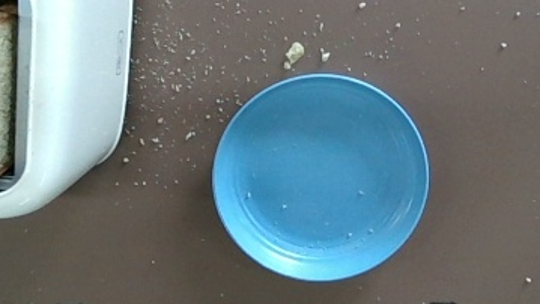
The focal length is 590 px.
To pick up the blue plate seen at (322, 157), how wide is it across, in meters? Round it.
About 0.20 m.
